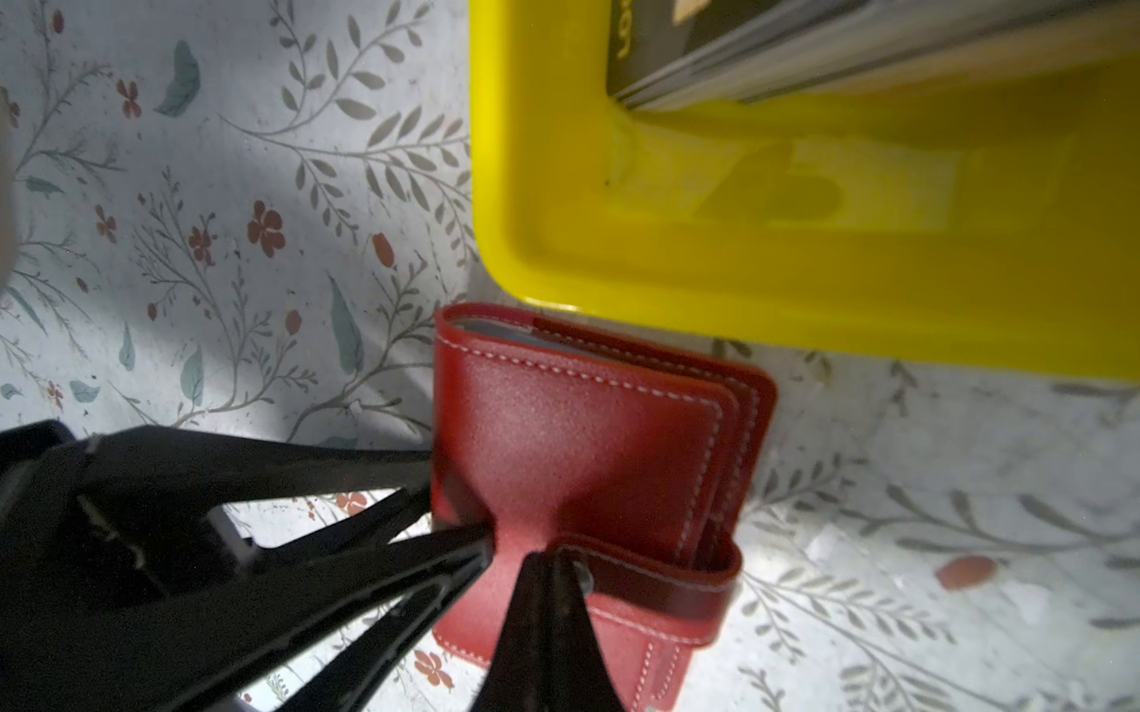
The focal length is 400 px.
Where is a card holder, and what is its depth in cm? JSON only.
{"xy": [585, 444], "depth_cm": 8.6}
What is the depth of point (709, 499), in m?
0.082
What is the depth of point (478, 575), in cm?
10.5
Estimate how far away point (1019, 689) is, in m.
0.087
